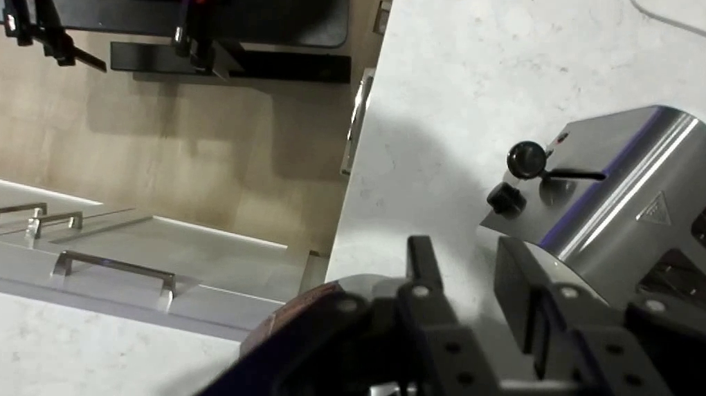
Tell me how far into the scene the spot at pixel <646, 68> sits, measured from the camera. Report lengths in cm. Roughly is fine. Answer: roughly 52 cm
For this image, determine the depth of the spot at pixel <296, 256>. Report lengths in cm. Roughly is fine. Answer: roughly 124 cm
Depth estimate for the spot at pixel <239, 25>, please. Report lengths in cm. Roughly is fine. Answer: roughly 69 cm
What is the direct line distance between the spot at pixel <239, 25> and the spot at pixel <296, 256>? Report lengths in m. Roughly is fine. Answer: roughly 0.66 m
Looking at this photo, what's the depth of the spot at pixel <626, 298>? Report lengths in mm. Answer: roughly 328 mm
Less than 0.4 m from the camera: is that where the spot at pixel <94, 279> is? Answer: no
